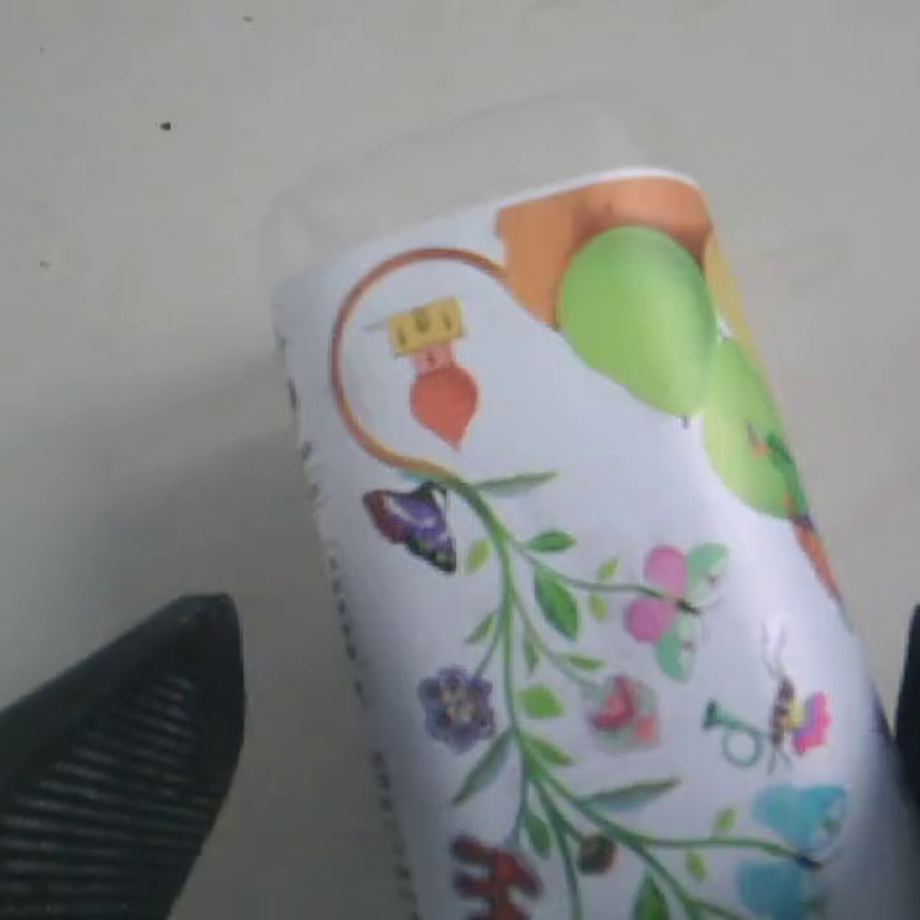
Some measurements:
### What is the distance that the fingertips are from the bottle @ x=625, y=723?
3.3 cm

